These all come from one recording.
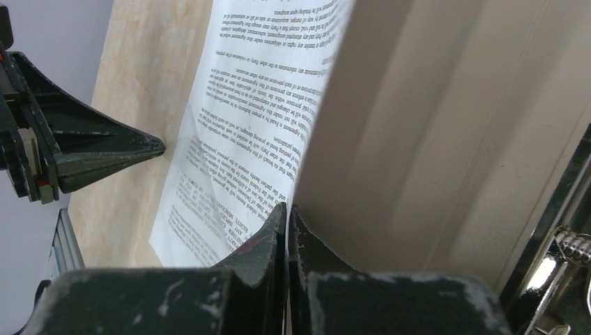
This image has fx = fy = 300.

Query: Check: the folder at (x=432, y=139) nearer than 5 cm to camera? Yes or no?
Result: No
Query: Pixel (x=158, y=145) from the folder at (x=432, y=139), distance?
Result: 22.4 cm
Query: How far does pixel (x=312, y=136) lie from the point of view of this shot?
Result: 15.1 cm
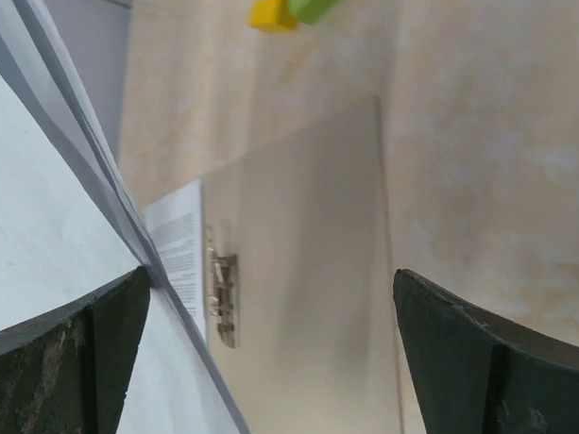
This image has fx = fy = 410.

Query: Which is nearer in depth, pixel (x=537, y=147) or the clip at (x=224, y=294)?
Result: Pixel (x=537, y=147)
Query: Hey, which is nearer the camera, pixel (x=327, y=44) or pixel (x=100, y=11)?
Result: Pixel (x=327, y=44)
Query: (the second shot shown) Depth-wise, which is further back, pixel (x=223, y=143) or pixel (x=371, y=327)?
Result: Pixel (x=223, y=143)
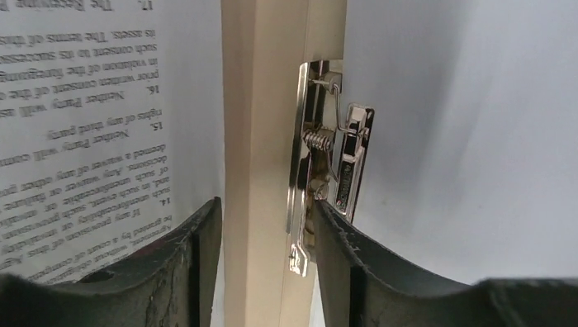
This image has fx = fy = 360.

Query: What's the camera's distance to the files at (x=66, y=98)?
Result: 10.3 cm
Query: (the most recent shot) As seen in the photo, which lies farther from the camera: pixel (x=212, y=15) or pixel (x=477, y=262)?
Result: Pixel (x=477, y=262)
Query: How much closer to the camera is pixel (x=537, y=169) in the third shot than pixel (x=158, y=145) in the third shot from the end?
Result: 13.2 cm
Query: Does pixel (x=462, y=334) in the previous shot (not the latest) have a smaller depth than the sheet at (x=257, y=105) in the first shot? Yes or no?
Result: Yes
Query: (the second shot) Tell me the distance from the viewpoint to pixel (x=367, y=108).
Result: 30.7 cm
